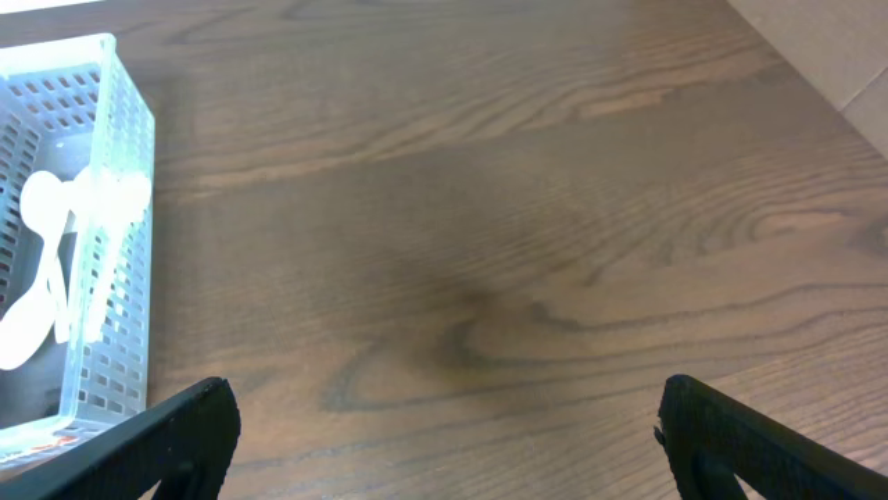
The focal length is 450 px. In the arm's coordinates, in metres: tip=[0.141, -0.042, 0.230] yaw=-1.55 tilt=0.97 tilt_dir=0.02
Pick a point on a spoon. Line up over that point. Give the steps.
Spoon: pixel (29, 318)
Spot straight below the gripper: (441, 484)
Error right in the image ~ -0.317 m
Error up in the image ~ 0.108 m
Image right, in the arm's axes = (cos(yaw), sin(yaw)) = (cos(-1.55), sin(-1.55)) = (0.021, -1.000)
Image up, in the arm's axes = (-sin(yaw), cos(yaw)) = (1.000, 0.021)
Move = error right * image right + error up * image up = -0.317 * (0.021, -1.000) + 0.108 * (1.000, 0.021) = (0.101, 0.319) m
Goal = tip + move = (0.141, -0.042) + (0.101, 0.319) = (0.242, 0.277) m
Length of the move = sqrt(0.101**2 + 0.319**2) = 0.335 m
Lined up before moving (within 0.02 m)? 0.335 >= 0.02, so no
